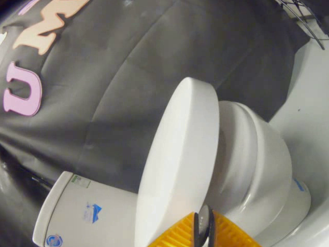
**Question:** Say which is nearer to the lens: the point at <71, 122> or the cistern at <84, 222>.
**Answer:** the cistern at <84, 222>

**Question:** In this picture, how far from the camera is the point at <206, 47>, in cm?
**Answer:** about 59.9 cm

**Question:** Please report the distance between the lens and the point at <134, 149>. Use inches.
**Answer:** about 31.7 in

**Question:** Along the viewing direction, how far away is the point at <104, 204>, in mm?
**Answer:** about 450 mm

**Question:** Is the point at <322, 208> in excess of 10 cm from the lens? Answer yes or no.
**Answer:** yes

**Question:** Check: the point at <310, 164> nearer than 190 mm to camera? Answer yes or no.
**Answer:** no

